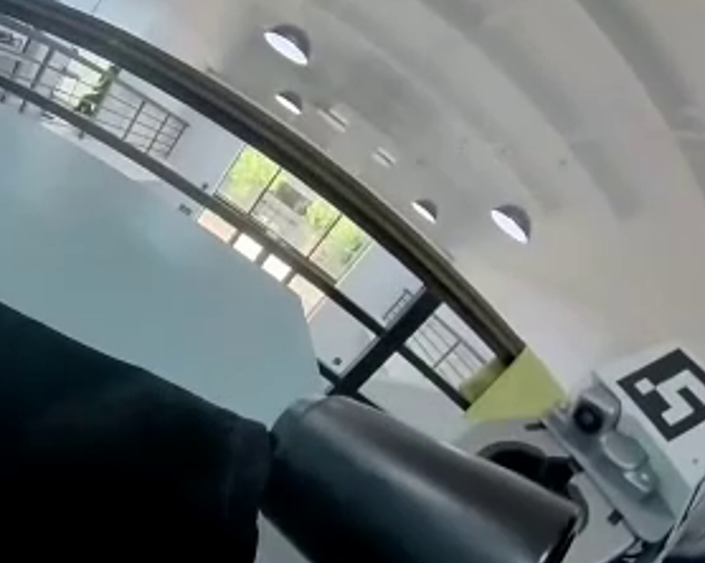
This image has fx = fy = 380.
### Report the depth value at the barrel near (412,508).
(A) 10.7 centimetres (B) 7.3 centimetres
A

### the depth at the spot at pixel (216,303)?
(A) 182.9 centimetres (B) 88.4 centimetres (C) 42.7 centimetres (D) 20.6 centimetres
C

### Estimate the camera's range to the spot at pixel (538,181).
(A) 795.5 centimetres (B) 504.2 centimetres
B

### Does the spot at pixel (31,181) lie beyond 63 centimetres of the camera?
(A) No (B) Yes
A

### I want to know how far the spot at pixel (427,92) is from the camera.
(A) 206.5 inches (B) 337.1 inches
A

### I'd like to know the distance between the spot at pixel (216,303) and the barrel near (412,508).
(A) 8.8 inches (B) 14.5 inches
B

